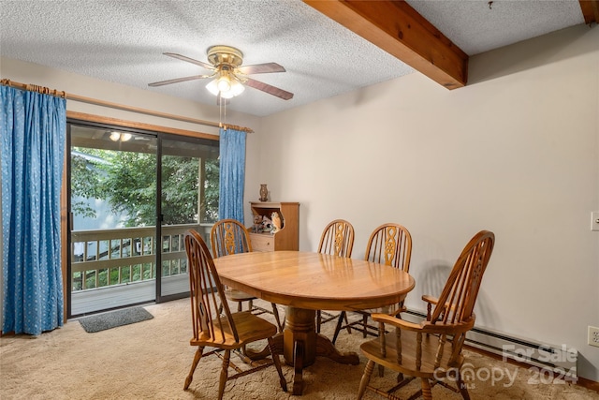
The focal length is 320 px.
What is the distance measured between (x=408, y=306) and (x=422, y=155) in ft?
4.60

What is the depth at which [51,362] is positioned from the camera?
7.35 ft

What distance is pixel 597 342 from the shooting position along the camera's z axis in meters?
2.01

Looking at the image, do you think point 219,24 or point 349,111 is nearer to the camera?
point 219,24

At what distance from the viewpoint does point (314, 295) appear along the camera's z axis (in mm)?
1550

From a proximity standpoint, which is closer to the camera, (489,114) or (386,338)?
(386,338)

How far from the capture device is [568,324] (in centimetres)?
212

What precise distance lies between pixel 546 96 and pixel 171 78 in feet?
10.3

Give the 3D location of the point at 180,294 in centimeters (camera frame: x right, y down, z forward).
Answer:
(-144, 114, 382)

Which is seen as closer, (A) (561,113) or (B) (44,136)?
(A) (561,113)

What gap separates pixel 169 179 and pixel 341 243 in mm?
2200

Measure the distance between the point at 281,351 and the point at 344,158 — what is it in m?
2.09

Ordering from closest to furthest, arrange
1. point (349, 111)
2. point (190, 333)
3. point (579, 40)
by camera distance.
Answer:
point (579, 40) → point (190, 333) → point (349, 111)

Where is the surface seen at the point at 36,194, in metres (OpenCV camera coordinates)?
(-2.25, -0.05, 2.72)

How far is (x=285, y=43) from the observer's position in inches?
94.7

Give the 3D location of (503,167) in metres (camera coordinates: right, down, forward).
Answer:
(1.54, -0.25, 2.40)

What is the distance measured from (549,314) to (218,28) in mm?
3022

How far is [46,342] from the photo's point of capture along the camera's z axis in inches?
101

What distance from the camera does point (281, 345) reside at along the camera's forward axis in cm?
226

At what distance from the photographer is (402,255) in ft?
8.72

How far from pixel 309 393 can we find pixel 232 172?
113 inches

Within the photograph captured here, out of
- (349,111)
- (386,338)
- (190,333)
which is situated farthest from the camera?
(349,111)

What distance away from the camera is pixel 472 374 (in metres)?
2.13
